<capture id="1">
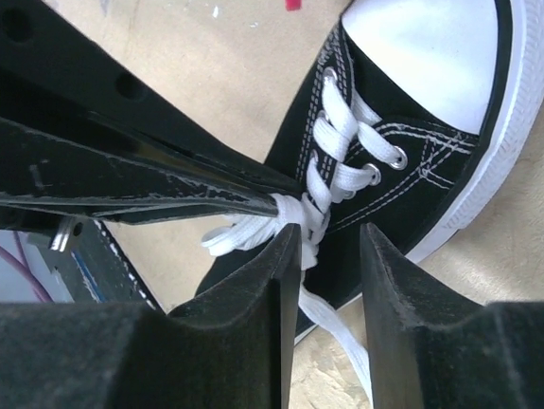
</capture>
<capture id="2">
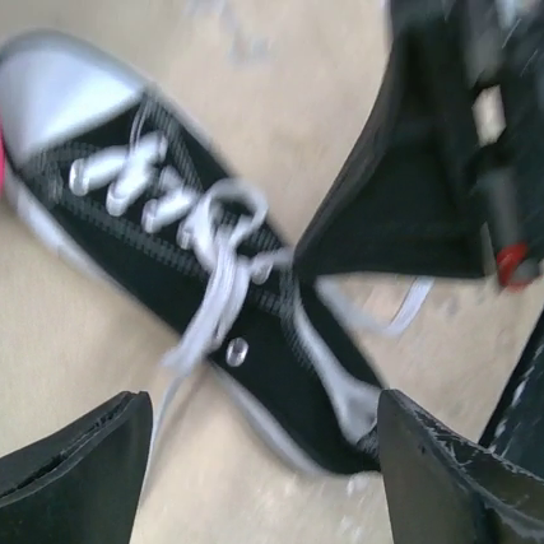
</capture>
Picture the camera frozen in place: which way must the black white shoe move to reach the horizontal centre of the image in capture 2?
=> right
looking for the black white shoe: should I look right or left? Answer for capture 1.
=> right
